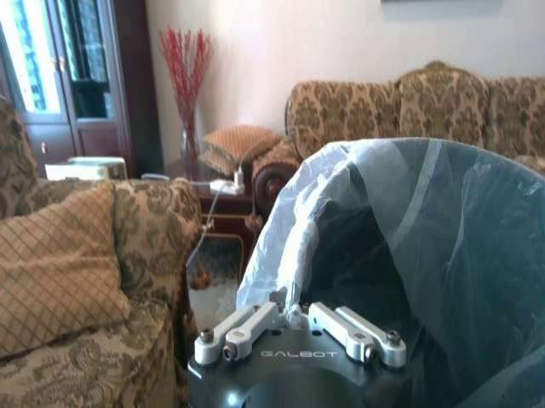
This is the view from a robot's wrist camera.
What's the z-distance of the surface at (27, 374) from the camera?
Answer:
approximately 0.63 m
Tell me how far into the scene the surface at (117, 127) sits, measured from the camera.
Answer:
approximately 1.96 m
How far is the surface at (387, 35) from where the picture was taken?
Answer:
approximately 1.98 m
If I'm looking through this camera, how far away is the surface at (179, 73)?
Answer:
approximately 2.01 m
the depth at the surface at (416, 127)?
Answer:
approximately 1.77 m
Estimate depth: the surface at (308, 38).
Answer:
approximately 2.05 m
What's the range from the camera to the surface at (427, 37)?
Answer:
approximately 1.95 m
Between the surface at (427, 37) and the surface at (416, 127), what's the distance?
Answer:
approximately 0.57 m
